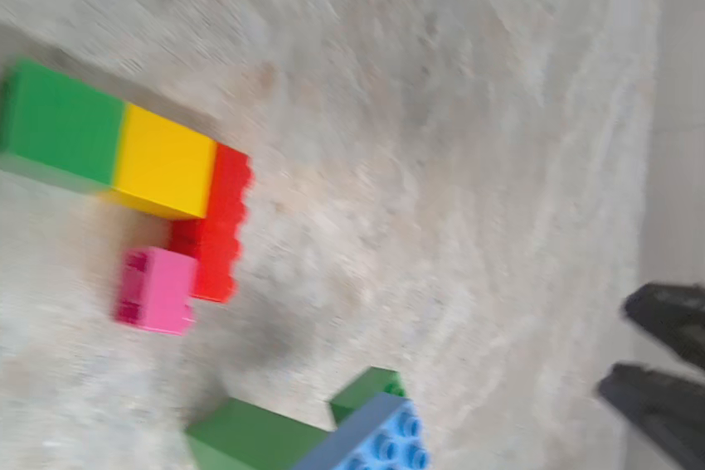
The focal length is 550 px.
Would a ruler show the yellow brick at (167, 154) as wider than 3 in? no
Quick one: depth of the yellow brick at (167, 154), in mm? 223 mm
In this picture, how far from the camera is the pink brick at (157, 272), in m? 0.225 m
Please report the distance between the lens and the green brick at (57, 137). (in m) 0.196 m
